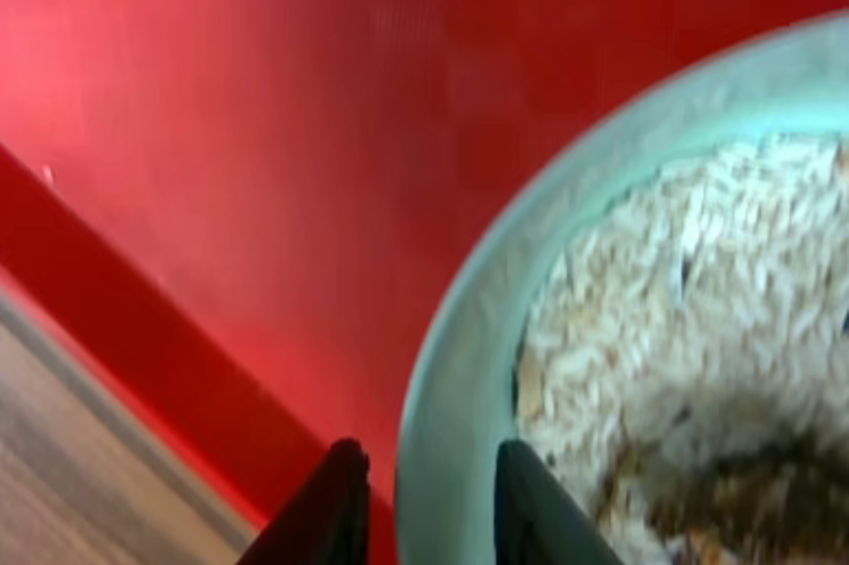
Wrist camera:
| gripper-frame in-plane TCP move to the red tray near (276, 25) | left by 2.8 centimetres; up by 4.8 centimetres |
